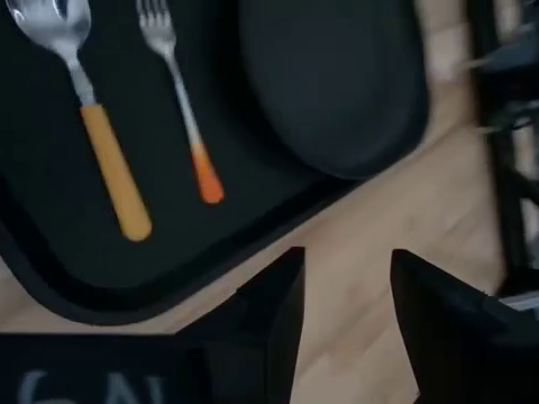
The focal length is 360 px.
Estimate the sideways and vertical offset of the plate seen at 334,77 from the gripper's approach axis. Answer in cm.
right by 0.3 centimeters / up by 5.1 centimeters

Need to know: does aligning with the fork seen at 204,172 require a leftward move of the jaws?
yes

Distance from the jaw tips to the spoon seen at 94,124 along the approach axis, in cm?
14.7 centimeters

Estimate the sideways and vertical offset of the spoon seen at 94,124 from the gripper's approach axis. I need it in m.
left by 0.161 meters / up by 0.024 meters

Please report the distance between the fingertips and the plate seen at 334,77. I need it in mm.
303 millimeters

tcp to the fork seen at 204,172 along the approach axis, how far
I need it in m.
0.187 meters

